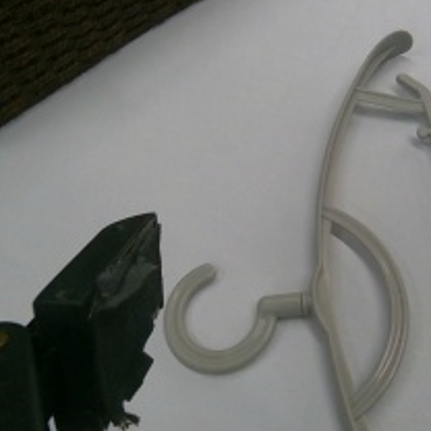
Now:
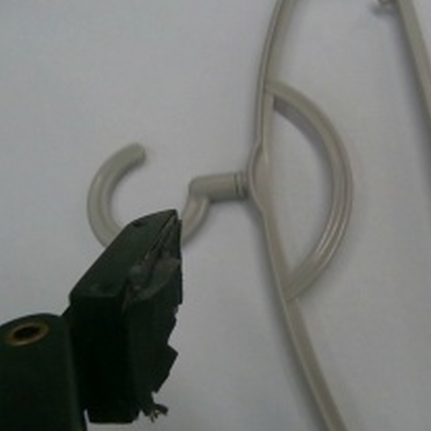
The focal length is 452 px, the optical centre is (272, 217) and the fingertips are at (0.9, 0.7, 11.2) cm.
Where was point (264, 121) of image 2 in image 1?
[323, 243]
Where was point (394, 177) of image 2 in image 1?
out of view
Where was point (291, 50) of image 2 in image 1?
[342, 180]
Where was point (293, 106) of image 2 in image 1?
[348, 231]
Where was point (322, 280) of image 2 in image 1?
[385, 398]
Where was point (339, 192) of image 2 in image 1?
[396, 309]
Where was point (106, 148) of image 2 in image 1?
[182, 269]
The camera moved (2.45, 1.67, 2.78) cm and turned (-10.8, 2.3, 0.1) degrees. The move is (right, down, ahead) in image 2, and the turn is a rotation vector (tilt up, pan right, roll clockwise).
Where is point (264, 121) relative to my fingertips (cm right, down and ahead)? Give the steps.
In image 1: (323, 243)
Lens distortion: small
Corrected for the turn = (323, 243) rotated by (10.8, -2.3, -0.1) degrees = (305, 157)
Parallax in x = 305 - 264 = 41 px
Pixels from centre = 305 - 272 = 33 px
Depth = (focal length × move right - pixels from centre × move ahead) / parallax = (452 × 2.45 - 33 × 2.78) / 41 = (1107.4 - 91.74) / 41 = 1015.66 / 41 = 24.8 cm
Right of the camera = (x - centre x) × depth / focal length = (264 - 272) × 24.8 / 452 = -0.4 cm
Down from the camera = (y - centre y) × depth / focal length = (121 - 217) × 24.8 / 452 = -5.3 cm
From the fingertips = (right, down, depth) - fingertips = (-0.4, -5.3, 24.8) - (0.9, 0.7, 11.2) = (-1.3, -6.0, 13.6) cm
Would closing now pinch that exact spot? no
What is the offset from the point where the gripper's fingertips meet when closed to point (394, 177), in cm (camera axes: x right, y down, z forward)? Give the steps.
In image 1: out of view, so can't triangulate
Depth by eye ≈ 23.5 cm
Right of the camera = (x - centre x) × depth / focal length = (394 - 272) × 23.5 / 452 = 6.3 cm
Down from the camera = (y - centre y) × depth / focal length = (177 - 217) × 23.5 / 452 = -2.1 cm
From the fingertips = (right, down, depth) - fingertips = (6.3, -2.1, 23.5) - (0.9, 0.7, 11.2) = (5.4, -2.8, 12.3) cm
Would closing now pinch that exact spot? no
